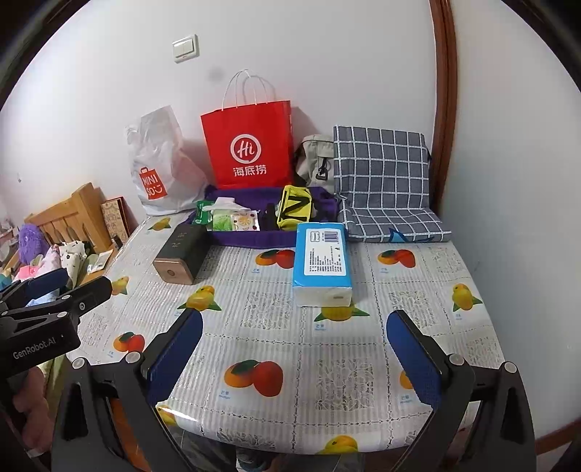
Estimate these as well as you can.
From where the camera sits, does the spot at (191, 120) lie nearer than the spot at (313, 338)? Answer yes or no.
Answer:
no
Find the depth of the spot at (281, 119). (in mm) Leave out the unit.
Answer:
494
Estimate depth: the spot at (159, 226). (in mm) Leave out the unit.
Answer:
572
